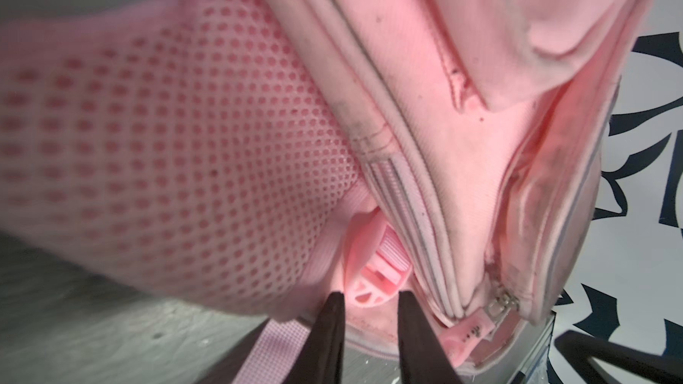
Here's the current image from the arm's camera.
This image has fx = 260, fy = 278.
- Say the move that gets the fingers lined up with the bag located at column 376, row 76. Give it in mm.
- 3 millimeters to the right, 77 millimeters up
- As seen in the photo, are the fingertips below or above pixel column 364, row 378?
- above
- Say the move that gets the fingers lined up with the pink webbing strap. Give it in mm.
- 45 millimeters to the left, 46 millimeters down
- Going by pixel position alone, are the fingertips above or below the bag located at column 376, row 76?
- below
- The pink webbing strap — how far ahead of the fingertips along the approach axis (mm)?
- 12 millimeters
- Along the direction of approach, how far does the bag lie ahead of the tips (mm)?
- 6 millimeters
